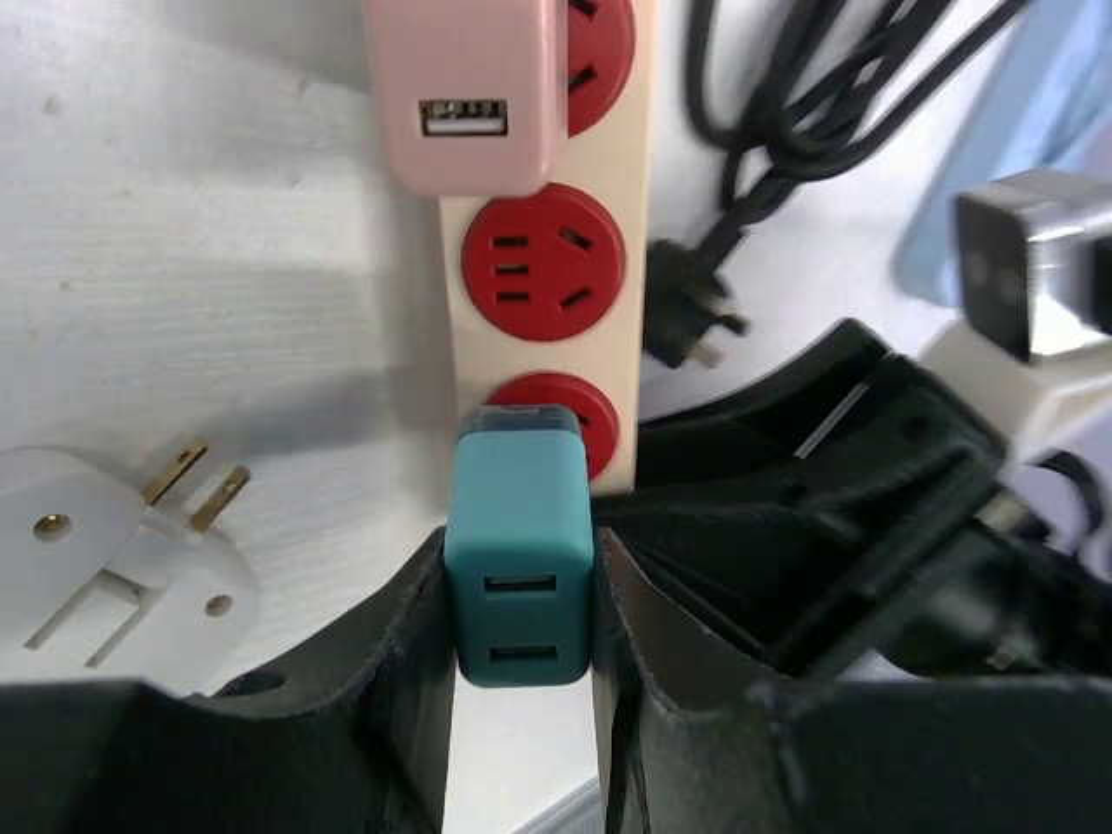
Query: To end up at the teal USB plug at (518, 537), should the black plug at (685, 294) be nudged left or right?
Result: Left
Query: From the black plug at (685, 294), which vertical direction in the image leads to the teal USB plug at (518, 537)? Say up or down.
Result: Down
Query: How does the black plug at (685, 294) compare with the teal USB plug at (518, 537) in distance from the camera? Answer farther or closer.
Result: Farther
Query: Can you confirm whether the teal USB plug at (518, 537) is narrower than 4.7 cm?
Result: Yes
